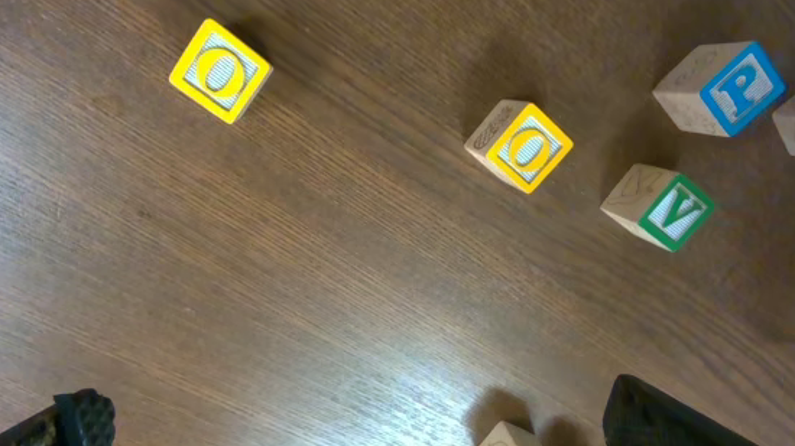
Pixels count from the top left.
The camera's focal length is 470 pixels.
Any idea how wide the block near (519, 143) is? 41 mm.
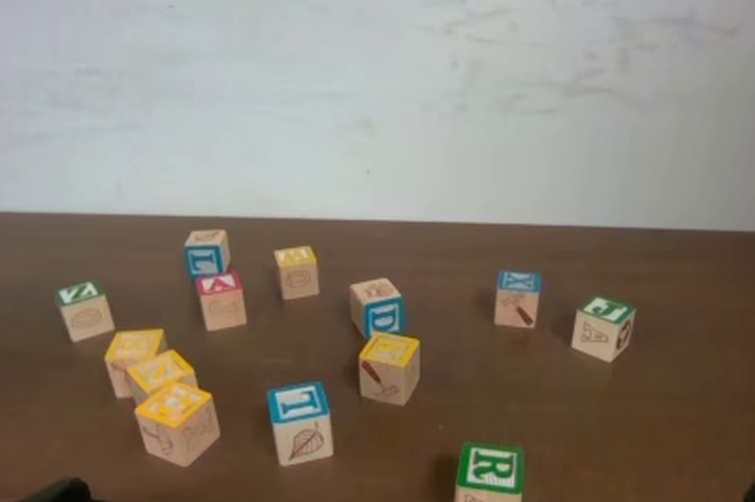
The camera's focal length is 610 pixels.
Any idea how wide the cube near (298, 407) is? 29 mm.
